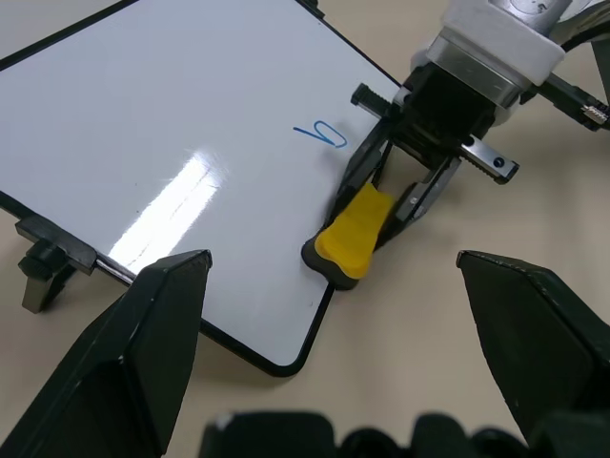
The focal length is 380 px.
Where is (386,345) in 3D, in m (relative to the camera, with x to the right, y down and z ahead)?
(0.042, 0.059, 0.192)

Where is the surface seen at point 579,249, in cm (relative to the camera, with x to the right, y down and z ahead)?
(16.2, 1.1, 22.0)

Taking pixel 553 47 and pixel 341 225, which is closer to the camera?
pixel 553 47

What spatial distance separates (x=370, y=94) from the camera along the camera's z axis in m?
0.228

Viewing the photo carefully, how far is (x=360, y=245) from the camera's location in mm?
211

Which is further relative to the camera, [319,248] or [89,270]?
[319,248]

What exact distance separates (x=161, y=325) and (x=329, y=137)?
0.717ft

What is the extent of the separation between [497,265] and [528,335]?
1.8 centimetres

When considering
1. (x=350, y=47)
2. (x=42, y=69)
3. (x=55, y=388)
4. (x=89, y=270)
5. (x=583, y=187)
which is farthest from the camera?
(x=350, y=47)

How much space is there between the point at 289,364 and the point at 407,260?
0.307 ft

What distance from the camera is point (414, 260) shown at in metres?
0.224

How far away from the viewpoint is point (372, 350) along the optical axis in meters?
0.191

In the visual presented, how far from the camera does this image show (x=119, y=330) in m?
0.062

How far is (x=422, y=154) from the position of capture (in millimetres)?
217

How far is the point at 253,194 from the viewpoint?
0.215 m

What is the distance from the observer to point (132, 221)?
0.175 meters

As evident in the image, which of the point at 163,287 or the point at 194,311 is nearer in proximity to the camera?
the point at 163,287

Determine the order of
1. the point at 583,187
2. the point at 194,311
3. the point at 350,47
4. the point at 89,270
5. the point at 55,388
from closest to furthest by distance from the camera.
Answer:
the point at 55,388 < the point at 194,311 < the point at 89,270 < the point at 583,187 < the point at 350,47

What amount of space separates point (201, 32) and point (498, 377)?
261 millimetres

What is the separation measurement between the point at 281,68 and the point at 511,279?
242 mm

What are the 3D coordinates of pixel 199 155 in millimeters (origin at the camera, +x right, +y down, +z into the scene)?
(-58, -42, 209)

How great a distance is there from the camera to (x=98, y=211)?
0.556 ft

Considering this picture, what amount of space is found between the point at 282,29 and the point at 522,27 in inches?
7.46
